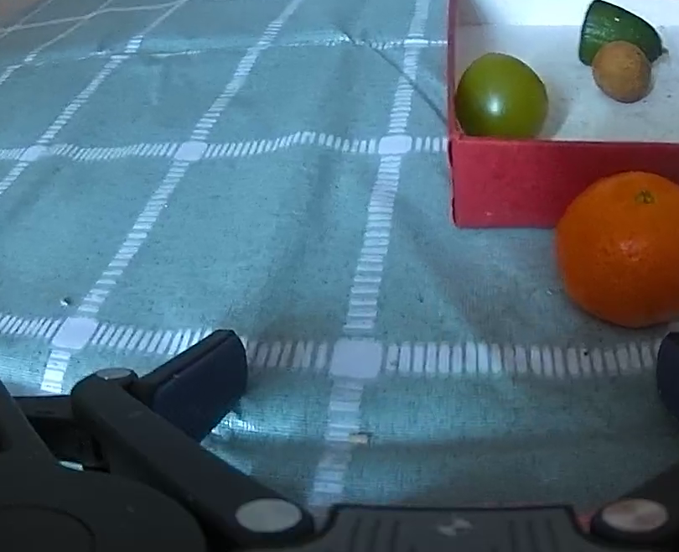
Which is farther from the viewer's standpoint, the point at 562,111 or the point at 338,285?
the point at 562,111

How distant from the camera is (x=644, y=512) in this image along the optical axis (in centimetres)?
6.0

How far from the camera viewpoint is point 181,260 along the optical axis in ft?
0.678

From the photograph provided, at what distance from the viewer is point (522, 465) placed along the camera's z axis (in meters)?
0.135

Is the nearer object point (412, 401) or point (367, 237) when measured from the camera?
point (412, 401)

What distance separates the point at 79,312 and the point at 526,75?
0.175 m

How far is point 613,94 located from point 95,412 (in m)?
0.230

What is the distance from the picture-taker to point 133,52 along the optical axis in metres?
0.359

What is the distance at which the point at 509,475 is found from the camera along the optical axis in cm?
13.4

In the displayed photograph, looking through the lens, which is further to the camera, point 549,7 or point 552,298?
point 549,7

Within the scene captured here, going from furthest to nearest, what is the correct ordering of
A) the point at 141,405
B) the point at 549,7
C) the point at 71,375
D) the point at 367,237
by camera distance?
the point at 549,7 > the point at 367,237 > the point at 71,375 > the point at 141,405

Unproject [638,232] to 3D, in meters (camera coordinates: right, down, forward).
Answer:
(0.074, -0.009, 0.142)

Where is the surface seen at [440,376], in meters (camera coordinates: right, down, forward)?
(0.025, 0.026, 0.158)

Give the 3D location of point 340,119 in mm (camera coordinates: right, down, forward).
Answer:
(0, -66, 262)

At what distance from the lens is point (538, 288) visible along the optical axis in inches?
6.95

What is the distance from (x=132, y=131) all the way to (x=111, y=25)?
0.177 meters

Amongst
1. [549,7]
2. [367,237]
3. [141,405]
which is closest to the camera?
[141,405]

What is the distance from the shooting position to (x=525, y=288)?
0.581 feet

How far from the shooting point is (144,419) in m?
0.093

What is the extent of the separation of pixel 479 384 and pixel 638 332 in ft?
0.155

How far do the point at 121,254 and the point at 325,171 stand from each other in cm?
8.2

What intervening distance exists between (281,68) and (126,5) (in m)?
0.212

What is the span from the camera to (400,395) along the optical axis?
155 mm
